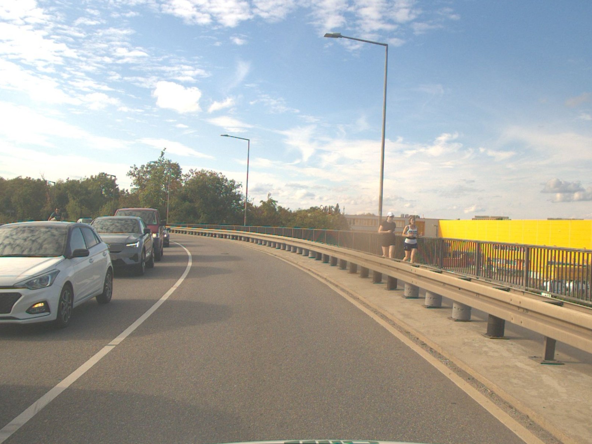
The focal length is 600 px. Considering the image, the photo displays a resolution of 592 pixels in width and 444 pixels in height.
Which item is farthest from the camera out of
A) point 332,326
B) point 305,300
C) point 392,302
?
point 305,300

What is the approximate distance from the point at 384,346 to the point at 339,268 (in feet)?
35.1

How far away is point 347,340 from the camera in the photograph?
778 cm

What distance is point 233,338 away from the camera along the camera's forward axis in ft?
25.9

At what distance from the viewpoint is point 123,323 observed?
9069mm

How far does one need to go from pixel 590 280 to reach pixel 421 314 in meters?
3.23

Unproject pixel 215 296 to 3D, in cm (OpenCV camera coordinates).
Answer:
(-165, 146, 1225)

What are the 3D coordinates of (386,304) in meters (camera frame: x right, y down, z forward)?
(1.62, 1.41, 10.73)

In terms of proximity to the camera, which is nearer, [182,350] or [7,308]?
[182,350]

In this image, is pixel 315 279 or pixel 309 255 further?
pixel 309 255

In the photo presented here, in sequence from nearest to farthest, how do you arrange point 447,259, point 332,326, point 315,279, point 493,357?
1. point 493,357
2. point 332,326
3. point 315,279
4. point 447,259

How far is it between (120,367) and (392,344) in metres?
3.31

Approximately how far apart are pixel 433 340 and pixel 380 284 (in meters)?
6.08

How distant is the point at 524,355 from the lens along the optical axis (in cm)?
646

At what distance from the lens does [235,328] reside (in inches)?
341

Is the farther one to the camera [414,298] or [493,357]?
[414,298]

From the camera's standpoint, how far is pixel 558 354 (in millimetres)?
6464

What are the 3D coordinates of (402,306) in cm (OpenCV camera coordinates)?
(185, 140, 1036)

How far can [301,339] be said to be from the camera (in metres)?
7.88

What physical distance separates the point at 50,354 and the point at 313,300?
5.60 metres

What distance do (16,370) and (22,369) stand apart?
0.06 meters

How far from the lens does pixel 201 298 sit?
12.0 metres

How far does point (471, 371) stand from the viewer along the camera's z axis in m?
6.11
